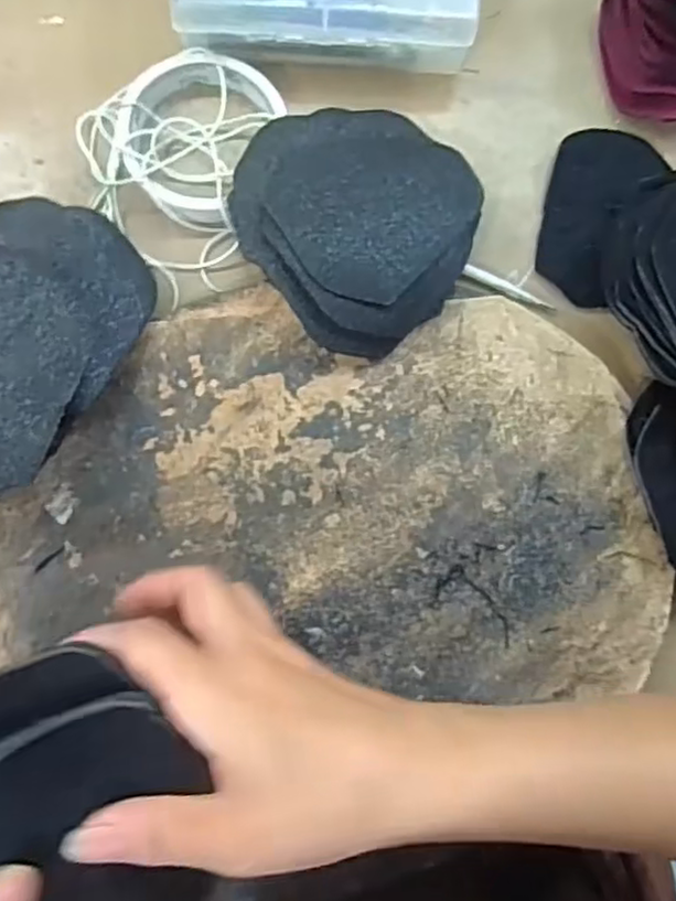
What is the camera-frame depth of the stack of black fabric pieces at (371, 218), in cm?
36.2
